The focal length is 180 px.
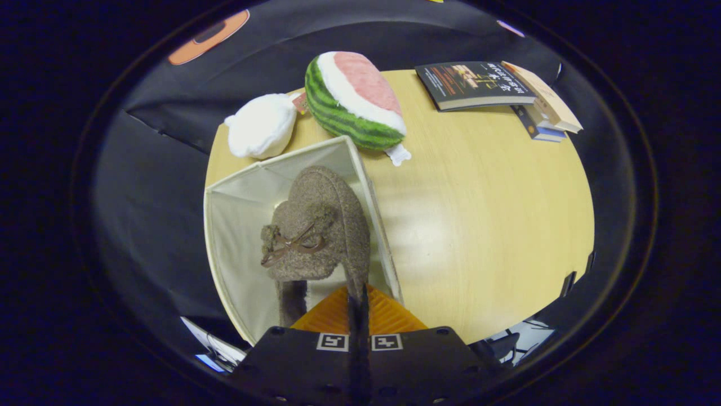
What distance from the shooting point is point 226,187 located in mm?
171

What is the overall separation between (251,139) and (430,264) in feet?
1.287

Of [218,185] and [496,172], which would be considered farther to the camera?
[496,172]

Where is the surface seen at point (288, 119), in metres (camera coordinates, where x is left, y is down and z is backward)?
(0.144, -0.185, -0.281)

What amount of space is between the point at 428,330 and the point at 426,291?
0.225 m

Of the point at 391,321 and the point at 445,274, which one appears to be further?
the point at 445,274

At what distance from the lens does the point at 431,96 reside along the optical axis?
1.123ft

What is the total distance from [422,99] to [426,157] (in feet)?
0.631

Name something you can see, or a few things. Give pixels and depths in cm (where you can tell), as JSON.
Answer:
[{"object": "open fabric storage box", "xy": [243, 237], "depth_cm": 20.0}, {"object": "brown fuzzy shoe", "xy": [317, 226]}, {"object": "plush watermelon slice", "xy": [348, 107], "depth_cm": 20.3}, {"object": "round wooden table", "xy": [479, 226], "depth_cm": 26.7}, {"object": "white plush toy", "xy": [261, 126], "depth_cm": 25.2}]

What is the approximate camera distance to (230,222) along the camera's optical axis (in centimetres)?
18.4

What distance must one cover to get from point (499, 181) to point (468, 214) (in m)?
0.109

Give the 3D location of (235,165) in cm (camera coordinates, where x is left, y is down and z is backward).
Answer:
(33.4, -12.0, -36.6)

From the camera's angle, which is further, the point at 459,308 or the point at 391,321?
the point at 459,308

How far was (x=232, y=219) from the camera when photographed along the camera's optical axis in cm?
19.0

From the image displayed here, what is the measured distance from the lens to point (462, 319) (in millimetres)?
232

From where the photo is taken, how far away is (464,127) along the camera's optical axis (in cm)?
31.4

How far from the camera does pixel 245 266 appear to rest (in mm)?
185

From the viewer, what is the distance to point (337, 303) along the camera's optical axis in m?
0.107
